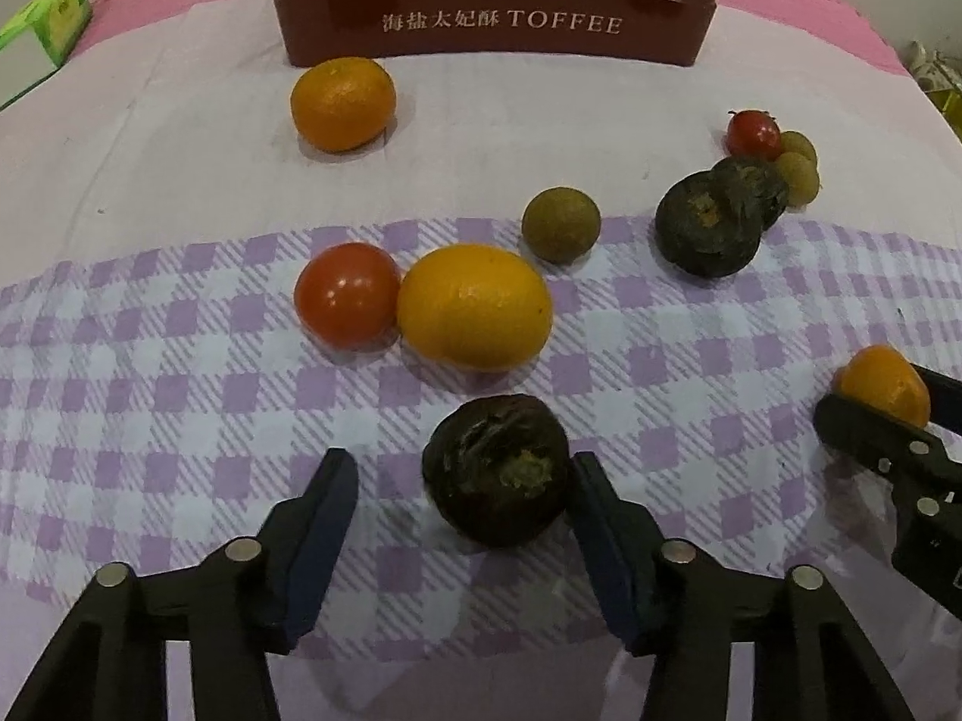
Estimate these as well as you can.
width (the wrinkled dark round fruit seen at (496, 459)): 3.3 centimetres
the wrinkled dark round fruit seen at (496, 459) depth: 9.4 centimetres
